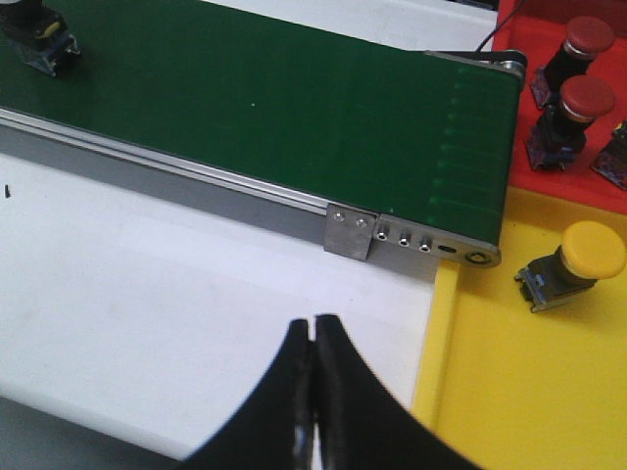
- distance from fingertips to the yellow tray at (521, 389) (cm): 26.4
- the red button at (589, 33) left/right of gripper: right
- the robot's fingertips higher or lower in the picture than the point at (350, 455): higher
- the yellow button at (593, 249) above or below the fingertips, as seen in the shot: above
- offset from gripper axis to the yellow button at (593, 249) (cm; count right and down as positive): 16.6, 4.6
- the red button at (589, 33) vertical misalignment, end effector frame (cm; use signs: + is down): -7.7
